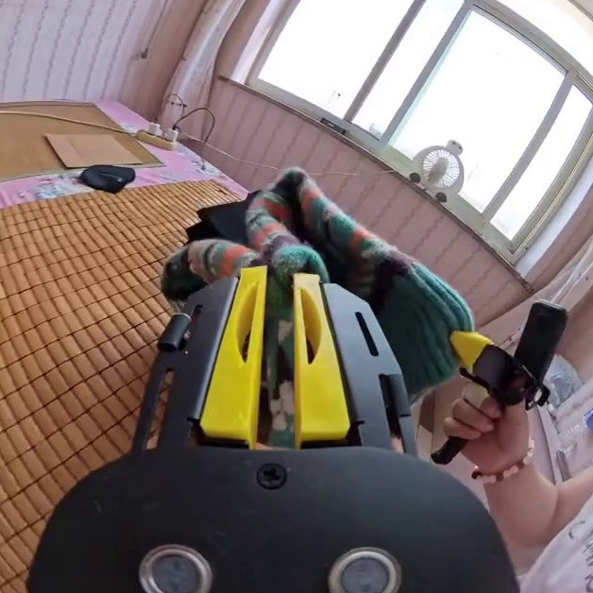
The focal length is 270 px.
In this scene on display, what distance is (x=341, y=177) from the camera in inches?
47.09

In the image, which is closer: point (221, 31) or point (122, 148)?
point (122, 148)

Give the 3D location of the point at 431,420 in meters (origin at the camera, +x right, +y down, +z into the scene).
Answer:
(0.713, 0.667, 1.242)

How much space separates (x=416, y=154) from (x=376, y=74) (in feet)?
1.66

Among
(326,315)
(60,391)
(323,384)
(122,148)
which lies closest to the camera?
(323,384)

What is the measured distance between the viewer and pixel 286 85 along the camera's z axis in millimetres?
1219

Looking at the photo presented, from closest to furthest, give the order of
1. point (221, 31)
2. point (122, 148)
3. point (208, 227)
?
1. point (208, 227)
2. point (122, 148)
3. point (221, 31)

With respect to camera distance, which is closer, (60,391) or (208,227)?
(60,391)

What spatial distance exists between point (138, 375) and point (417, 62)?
1.64m

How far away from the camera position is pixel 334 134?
112.2 cm

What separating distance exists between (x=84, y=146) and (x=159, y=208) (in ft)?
1.31

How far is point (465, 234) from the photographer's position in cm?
107.4

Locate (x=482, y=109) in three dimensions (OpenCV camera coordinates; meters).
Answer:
(0.939, -0.883, 0.913)

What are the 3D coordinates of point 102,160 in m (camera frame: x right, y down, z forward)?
(-0.572, -0.390, 0.584)

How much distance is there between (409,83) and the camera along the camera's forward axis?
99.7cm

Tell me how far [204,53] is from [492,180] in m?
1.67

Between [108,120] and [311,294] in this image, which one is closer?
[311,294]

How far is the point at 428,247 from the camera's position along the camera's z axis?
1.17 meters

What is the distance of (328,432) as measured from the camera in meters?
0.07

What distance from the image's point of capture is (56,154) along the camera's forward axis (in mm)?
487

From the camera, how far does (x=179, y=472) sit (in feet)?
0.16

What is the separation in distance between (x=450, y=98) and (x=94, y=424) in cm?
166.5

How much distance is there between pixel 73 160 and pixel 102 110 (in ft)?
2.11
